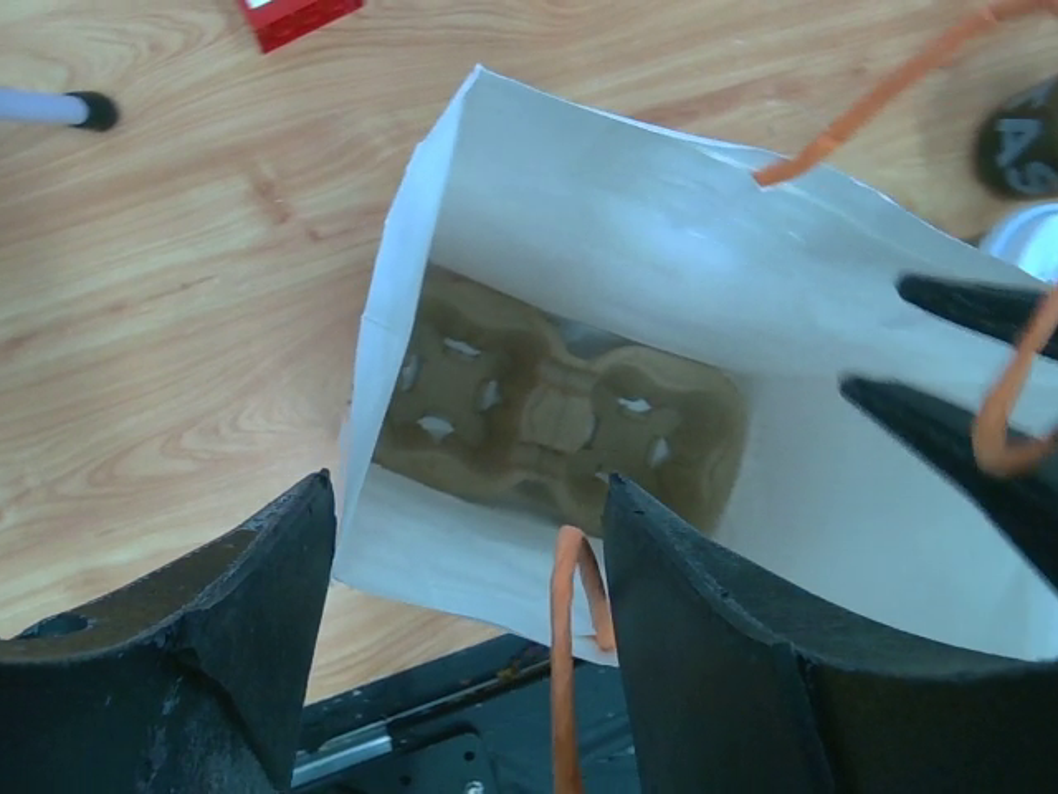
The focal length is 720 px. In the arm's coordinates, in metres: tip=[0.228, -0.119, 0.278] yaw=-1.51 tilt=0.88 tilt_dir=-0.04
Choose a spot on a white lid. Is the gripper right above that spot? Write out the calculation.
White lid: pixel (1034, 235)
Where the gripper would land: (415, 426)
Gap right in the picture ≈ 0.304 m
Gap up in the picture ≈ 0.101 m
Picture right, in the arm's axes = (cos(yaw), sin(yaw)) = (cos(-1.51), sin(-1.51)) = (0.061, -0.998)
Picture up, in the arm's axes = (-sin(yaw), cos(yaw)) = (0.998, 0.061)
Move = gap right · picture right + gap up · picture up = 0.304 · (0.061, -0.998) + 0.101 · (0.998, 0.061) = (0.119, -0.297) m
Target = tip + move = (0.228, -0.119) + (0.119, -0.297) = (0.347, -0.416) m
Distance to move = √(0.119² + (-0.297)²) = 0.320 m
Lined up (within 0.02 m)? 0.320 ≥ 0.02, so no
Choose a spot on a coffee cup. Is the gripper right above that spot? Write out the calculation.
Coffee cup: pixel (1043, 131)
Where the gripper would land: (415, 426)
Gap right in the picture ≈ 0.346 m
Gap up in the picture ≈ 0.168 m
Picture right, in the arm's axes = (cos(yaw), sin(yaw)) = (cos(-1.51), sin(-1.51)) = (0.061, -0.998)
Picture up, in the arm's axes = (-sin(yaw), cos(yaw)) = (0.998, 0.061)
Move = gap right · picture right + gap up · picture up = 0.346 · (0.061, -0.998) + 0.168 · (0.998, 0.061) = (0.189, -0.335) m
Target = tip + move = (0.228, -0.119) + (0.189, -0.335) = (0.417, -0.454) m
Distance to move = √(0.189² + (-0.335)²) = 0.385 m
Lined up (within 0.02 m)? 0.385 ≥ 0.02, so no
